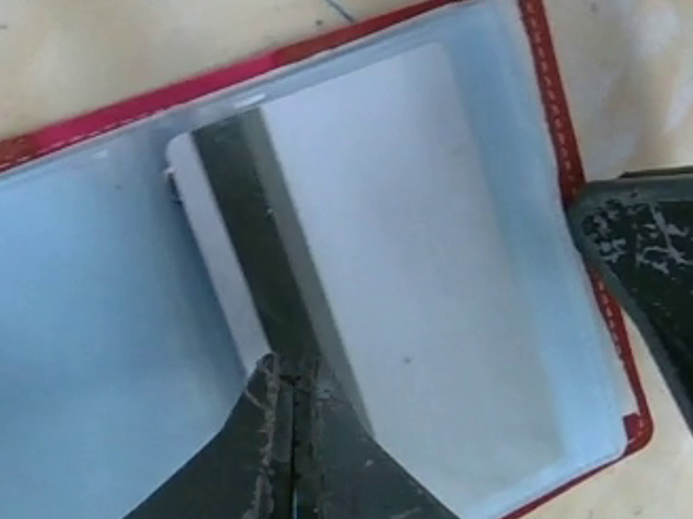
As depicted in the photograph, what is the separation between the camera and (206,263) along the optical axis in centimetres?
16.2

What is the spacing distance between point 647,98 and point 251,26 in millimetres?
90

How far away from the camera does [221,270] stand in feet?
0.51

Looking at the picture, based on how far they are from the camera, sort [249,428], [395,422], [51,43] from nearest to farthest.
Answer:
[249,428] < [51,43] < [395,422]

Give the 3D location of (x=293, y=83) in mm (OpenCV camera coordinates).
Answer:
(-10, -32, 165)

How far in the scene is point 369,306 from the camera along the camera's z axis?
6.60 inches

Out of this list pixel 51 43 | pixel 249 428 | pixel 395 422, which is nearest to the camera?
pixel 249 428

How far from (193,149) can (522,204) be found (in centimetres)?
6.6

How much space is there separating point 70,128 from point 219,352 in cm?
4.7

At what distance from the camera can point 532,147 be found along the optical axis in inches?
7.17

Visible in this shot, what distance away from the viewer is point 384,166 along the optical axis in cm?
16.7

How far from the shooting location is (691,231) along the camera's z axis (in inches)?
6.25

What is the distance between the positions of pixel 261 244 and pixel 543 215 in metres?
0.06

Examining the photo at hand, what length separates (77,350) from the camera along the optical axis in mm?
155

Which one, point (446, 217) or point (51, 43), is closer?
point (51, 43)

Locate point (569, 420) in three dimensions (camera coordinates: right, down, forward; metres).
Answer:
(0.045, 0.033, 0.189)

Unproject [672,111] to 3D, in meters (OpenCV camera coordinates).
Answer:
(0.071, -0.032, 0.203)

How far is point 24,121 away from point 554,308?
0.11m

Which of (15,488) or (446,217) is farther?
(446,217)

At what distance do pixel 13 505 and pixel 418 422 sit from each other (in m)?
0.07

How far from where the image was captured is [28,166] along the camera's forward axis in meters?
0.15

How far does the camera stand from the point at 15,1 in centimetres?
14.7
